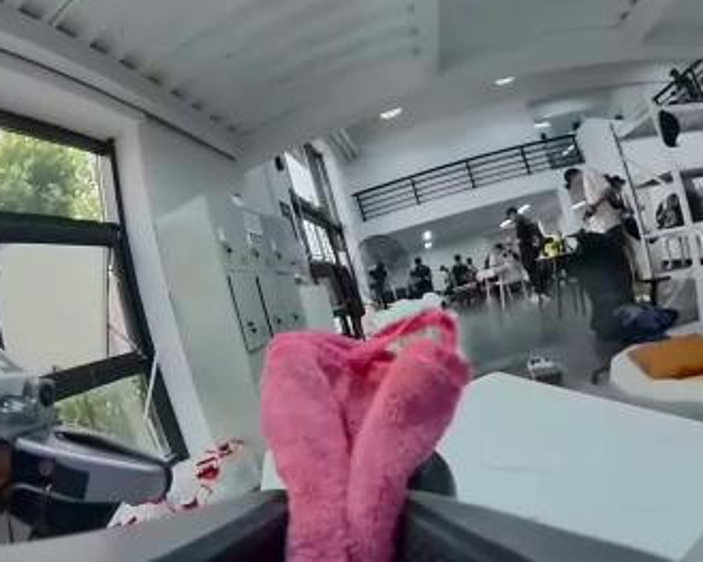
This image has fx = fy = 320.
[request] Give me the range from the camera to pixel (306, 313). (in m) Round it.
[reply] 2.51 m.
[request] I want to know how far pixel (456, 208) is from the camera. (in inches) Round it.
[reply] 174 in.
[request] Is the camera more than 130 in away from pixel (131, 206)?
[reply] No.
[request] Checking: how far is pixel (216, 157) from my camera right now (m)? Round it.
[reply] 2.71 m.
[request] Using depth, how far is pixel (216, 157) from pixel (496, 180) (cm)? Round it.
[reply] 360 cm.
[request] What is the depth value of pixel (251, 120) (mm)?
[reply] 2805 mm.
